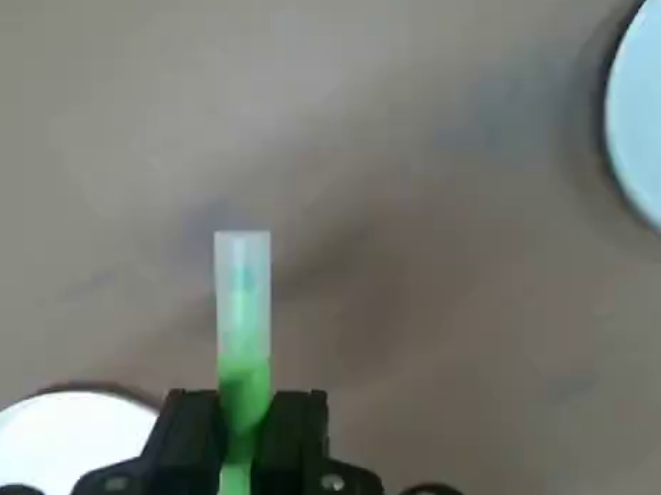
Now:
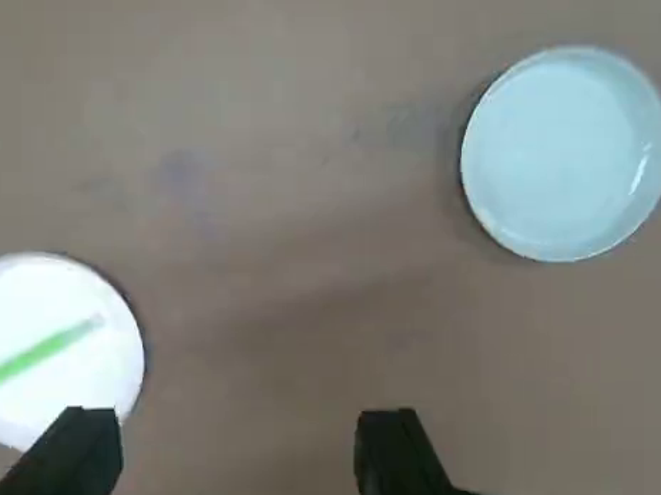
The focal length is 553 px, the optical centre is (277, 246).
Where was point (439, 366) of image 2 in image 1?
[618, 423]
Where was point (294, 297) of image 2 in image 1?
[399, 375]
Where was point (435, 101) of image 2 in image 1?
[547, 61]
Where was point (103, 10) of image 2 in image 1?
[52, 49]
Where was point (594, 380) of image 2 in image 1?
out of view
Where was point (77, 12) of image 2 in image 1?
[19, 60]
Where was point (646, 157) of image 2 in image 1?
out of view
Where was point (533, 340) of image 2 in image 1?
out of view
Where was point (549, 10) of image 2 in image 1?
out of view
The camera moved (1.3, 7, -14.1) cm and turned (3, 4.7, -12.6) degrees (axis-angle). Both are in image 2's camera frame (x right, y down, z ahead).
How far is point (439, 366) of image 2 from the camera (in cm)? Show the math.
Same point in image 1: (618, 423)
Lens distortion: small
Without the rotation = (618, 423) rotated by (-3, -4.7, 12.6) degrees = (517, 511)
Disparity in y = 511 − 366 = 145 px
Pixels from centre = 511 − 246 = 265 px
Depth = (focal length × move down − pixels from centre × move ahead) ÷ disparity = (553 × 7 − 265 × (-14.1)) ÷ 145 = (3871 − (-3736.5)) ÷ 145 = 7607.5 ÷ 145 = 52.5 cm
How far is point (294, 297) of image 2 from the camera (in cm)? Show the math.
Same point in image 1: (399, 375)
Lens distortion: small
Without the rotation = (399, 375) rotated by (-3, -4.7, 12.6) degrees = (320, 423)
Disparity in y = 423 − 297 = 126 px
Pixels from centre = 423 − 246 = 177 px
Depth = (focal length × move down − pixels from centre × move ahead) ÷ disparity = (553 × 7 − 177 × (-14.1)) ÷ 126 = (3871 − (-2495.7)) ÷ 126 = 6366.7 ÷ 126 = 50.5 cm
